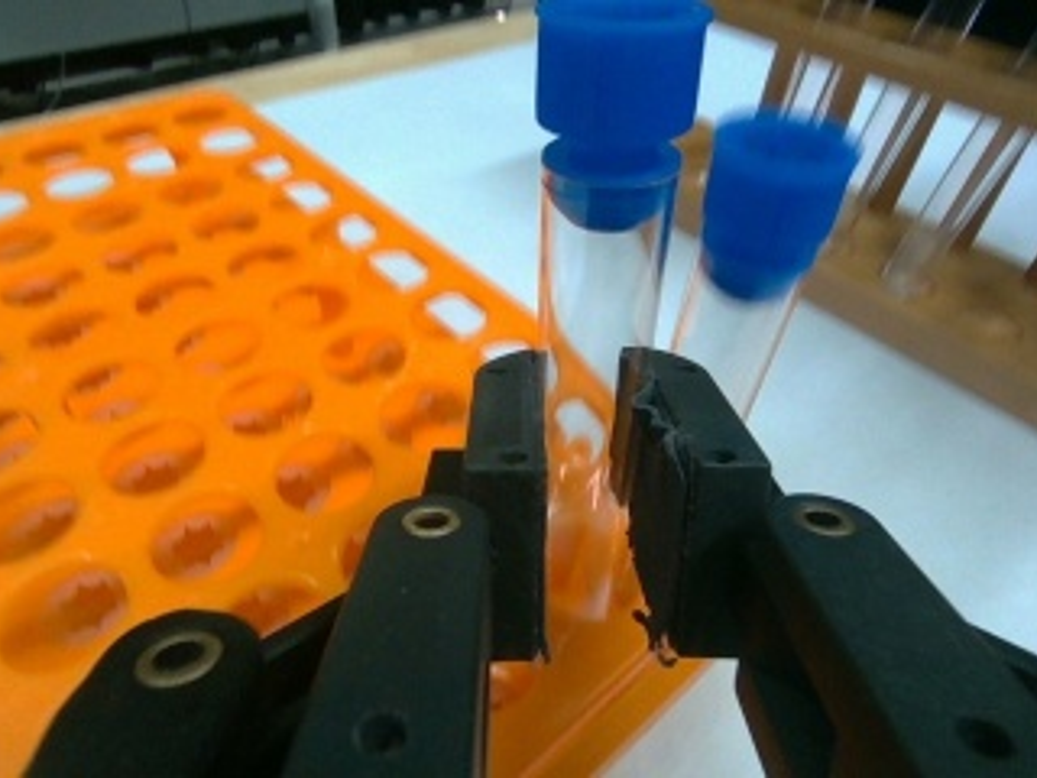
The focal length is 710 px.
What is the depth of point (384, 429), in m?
0.138
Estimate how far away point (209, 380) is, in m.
0.144
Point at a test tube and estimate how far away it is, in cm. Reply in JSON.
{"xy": [782, 163], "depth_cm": 7.8}
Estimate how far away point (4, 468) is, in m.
0.126
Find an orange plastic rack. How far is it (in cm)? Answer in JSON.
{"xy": [163, 345], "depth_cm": 15.1}
